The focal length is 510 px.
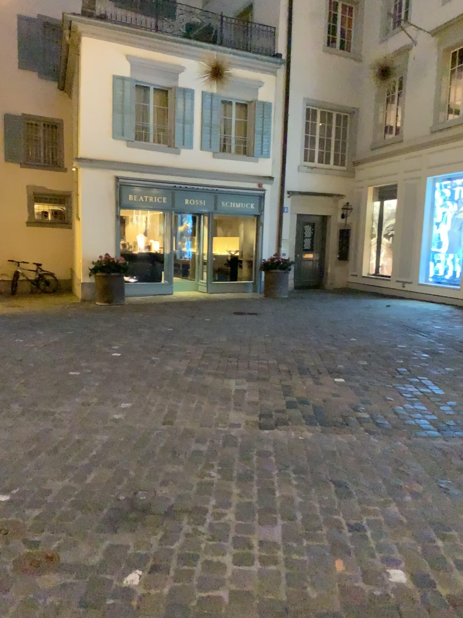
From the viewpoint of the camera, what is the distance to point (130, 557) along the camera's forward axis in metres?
2.07

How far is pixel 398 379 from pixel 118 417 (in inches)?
106

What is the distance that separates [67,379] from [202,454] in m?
2.07

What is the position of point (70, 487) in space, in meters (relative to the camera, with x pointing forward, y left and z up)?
(2.65, 0.83, -0.96)

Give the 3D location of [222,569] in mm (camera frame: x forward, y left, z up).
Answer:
(1992, 34, -1040)

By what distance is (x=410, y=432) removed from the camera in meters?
3.59

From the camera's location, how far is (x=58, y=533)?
2.22 m

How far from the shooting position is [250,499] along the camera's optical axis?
257cm

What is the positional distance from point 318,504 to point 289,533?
0.32 meters

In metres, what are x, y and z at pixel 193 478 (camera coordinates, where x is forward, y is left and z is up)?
(2.81, 0.21, -0.96)

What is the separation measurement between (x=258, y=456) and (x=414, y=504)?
0.94 m

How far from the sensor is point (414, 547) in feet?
7.14

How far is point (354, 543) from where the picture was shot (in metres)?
2.20

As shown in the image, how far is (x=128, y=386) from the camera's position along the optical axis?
4547 mm

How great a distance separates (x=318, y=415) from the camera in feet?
12.8

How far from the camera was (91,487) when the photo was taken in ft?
8.73
